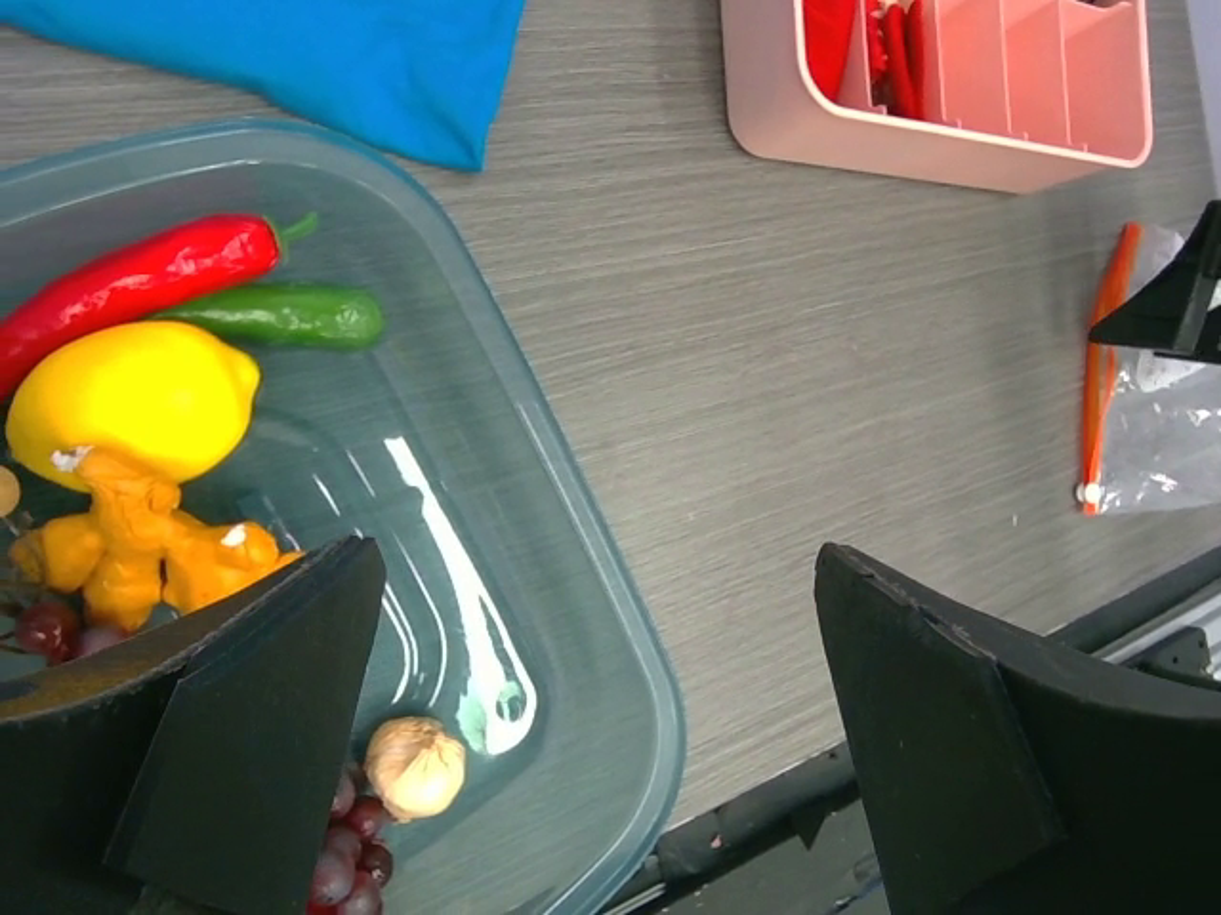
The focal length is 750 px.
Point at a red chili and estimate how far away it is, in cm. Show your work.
Pixel: (214, 252)
Opposite edges: (128, 245), (158, 309)
Apparent size = sqrt((158 - 128)^2 + (309 - 245)^2) = 71 px
Real size: about 2.6 cm
Distance from the camera = focal length * real size / apparent size = 750 * 2.6 / 71 = 27.5 cm
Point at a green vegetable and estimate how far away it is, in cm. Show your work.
Pixel: (290, 313)
Opposite edges: (268, 342), (272, 285)
Apparent size = sqrt((272 - 268)^2 + (342 - 285)^2) = 57 px
Real size: about 2.5 cm
Distance from the camera = focal length * real size / apparent size = 750 * 2.5 / 57 = 32.9 cm
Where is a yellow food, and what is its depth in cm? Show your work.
Pixel: (155, 391)
Opposite edges: (125, 325), (138, 460)
Apparent size = sqrt((138 - 125)^2 + (460 - 325)^2) = 136 px
Real size: about 5.2 cm
Distance from the camera = focal length * real size / apparent size = 750 * 5.2 / 136 = 28.7 cm
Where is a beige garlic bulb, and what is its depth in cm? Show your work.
Pixel: (413, 761)
Opposite edges: (377, 730), (451, 804)
Apparent size = sqrt((451 - 377)^2 + (804 - 730)^2) = 105 px
Real size: about 4.8 cm
Distance from the camera = focal length * real size / apparent size = 750 * 4.8 / 105 = 34.3 cm
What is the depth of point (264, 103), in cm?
35.5
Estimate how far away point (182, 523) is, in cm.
28.4
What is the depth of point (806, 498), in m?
0.482
